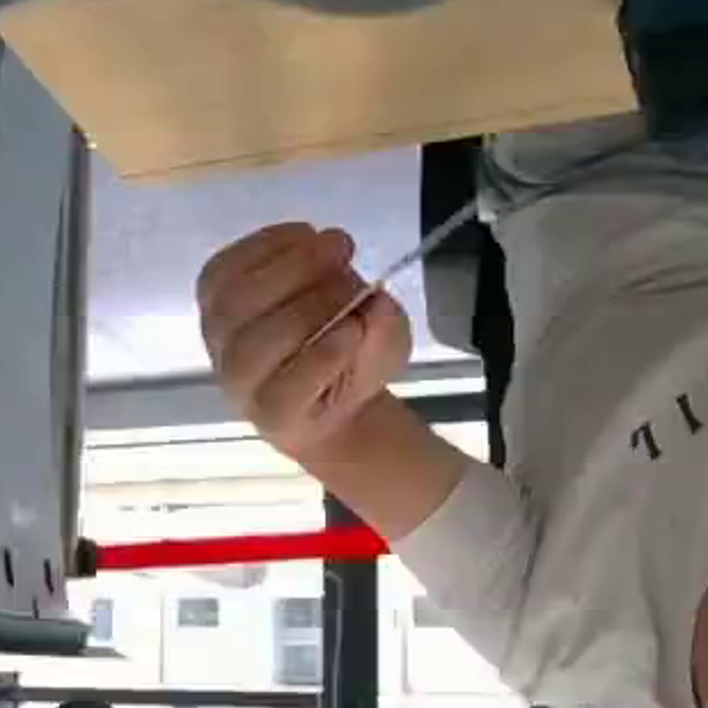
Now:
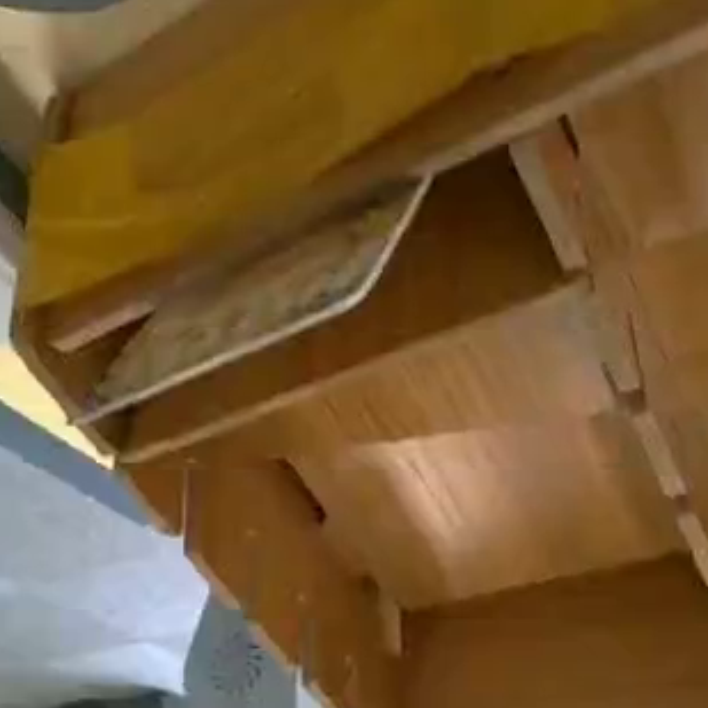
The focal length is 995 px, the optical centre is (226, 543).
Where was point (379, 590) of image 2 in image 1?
out of view
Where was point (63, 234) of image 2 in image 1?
out of view
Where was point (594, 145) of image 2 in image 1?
out of view
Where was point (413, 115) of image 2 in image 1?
out of view
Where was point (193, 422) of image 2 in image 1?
out of view
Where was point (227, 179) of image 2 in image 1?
out of view
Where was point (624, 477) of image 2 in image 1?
out of view
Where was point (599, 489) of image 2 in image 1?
out of view
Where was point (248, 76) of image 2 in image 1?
out of view
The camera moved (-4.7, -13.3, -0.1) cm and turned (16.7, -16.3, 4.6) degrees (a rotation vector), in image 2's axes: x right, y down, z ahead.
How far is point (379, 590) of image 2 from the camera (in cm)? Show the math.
In image 1: out of view, so can't triangulate
Depth ≈ 29.4 cm
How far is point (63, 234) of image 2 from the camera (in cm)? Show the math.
In image 1: out of view, so can't triangulate
Depth ≈ 20.1 cm
